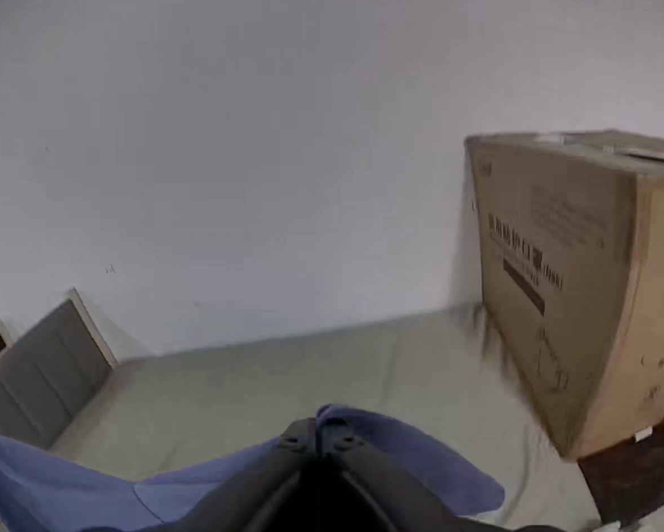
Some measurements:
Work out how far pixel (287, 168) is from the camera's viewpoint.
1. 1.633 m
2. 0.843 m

2

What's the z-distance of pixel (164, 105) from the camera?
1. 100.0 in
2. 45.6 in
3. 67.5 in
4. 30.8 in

4

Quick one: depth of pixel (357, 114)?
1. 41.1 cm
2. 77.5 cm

2

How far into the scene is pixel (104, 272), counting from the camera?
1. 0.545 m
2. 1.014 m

2

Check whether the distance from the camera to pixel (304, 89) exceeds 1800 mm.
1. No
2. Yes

1

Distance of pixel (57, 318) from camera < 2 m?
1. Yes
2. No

1

